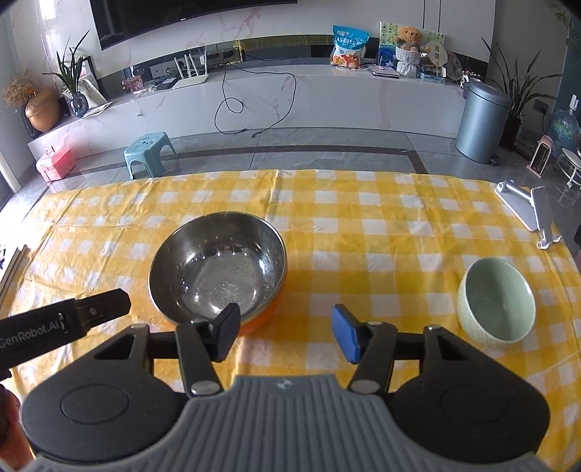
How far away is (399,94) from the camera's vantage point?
1.120 m

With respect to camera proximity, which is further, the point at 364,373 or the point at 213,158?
the point at 213,158

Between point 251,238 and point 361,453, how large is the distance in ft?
0.744

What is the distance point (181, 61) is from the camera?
1.215 meters

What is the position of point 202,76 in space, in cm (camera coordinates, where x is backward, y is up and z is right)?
(-122.4, 91.2, -45.6)

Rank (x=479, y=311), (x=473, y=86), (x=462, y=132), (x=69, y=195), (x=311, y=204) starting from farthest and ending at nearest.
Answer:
1. (x=462, y=132)
2. (x=473, y=86)
3. (x=69, y=195)
4. (x=311, y=204)
5. (x=479, y=311)

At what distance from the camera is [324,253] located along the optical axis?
1.008ft

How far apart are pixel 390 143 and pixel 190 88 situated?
40.94 inches

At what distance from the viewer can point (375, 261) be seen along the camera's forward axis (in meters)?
0.294

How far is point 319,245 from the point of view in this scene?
1.031 ft

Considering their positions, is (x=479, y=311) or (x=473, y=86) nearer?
(x=479, y=311)

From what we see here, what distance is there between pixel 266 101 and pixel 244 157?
0.330 metres

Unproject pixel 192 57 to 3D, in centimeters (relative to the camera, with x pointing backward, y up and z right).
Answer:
(-120.3, 105.3, -52.6)

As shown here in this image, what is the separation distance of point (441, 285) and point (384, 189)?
168 millimetres

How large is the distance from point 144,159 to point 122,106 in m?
0.545

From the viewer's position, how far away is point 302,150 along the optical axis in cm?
118.2

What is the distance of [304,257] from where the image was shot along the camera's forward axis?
0.305 m

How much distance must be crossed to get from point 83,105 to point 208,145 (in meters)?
1.043

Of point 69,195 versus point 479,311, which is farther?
point 69,195

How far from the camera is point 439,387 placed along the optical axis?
5.1cm

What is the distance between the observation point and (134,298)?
0.929ft

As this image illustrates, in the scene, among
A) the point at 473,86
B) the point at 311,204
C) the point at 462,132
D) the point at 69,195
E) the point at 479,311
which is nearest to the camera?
the point at 479,311

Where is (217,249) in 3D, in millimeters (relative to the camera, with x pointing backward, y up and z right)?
(-257, -5, -66)
